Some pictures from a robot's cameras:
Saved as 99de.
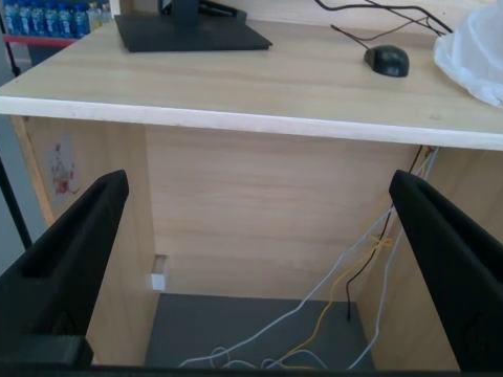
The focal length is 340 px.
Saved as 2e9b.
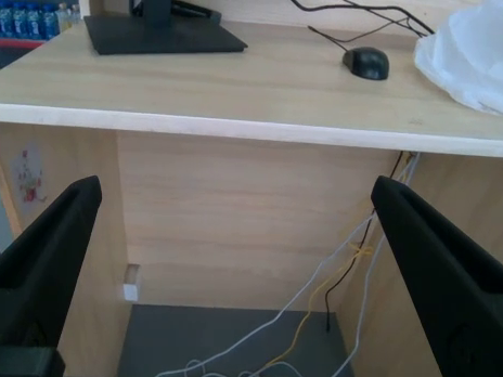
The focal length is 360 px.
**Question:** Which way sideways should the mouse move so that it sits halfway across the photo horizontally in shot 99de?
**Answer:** left

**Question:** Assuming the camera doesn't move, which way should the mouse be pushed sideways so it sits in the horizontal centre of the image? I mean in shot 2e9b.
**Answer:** left

